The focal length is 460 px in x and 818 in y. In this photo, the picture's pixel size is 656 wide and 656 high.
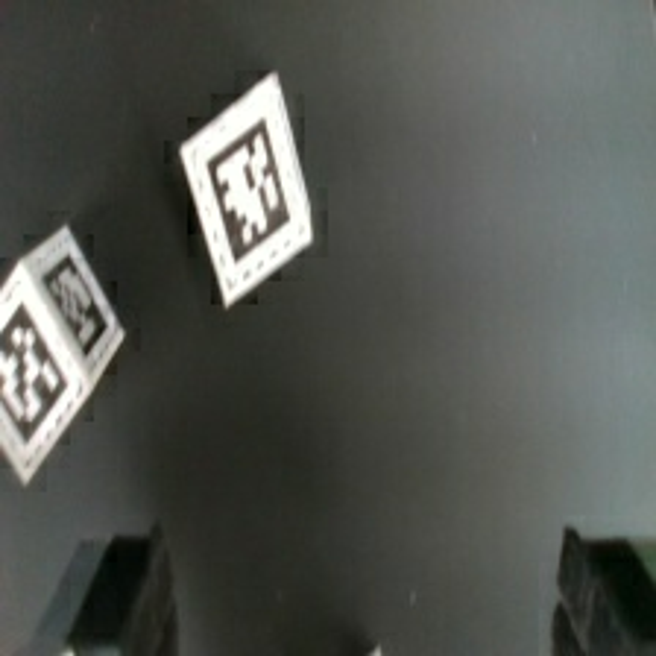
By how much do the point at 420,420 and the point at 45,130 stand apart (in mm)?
156

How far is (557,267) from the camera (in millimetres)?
189

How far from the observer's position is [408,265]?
18.4cm

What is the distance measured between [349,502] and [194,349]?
2.93 inches

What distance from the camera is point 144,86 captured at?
166mm

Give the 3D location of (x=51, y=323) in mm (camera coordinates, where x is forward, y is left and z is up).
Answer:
(147, 89, 0)

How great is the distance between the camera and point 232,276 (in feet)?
0.49

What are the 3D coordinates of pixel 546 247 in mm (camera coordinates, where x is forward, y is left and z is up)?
(187, -86, 17)

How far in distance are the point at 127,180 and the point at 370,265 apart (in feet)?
0.30

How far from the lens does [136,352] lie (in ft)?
0.60

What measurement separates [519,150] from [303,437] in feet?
0.35

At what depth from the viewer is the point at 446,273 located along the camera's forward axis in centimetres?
18.6

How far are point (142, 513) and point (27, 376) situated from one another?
0.06 m

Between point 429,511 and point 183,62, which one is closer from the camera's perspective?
point 183,62

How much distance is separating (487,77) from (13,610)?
0.753 feet

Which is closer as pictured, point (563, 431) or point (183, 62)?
point (183, 62)

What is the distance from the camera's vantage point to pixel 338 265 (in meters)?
0.18

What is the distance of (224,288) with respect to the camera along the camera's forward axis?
14.9 centimetres

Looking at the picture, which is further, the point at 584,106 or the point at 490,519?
the point at 490,519

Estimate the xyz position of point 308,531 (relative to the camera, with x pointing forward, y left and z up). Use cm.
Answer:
(20.1, 1.0, -5.1)

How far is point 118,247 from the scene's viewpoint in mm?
174
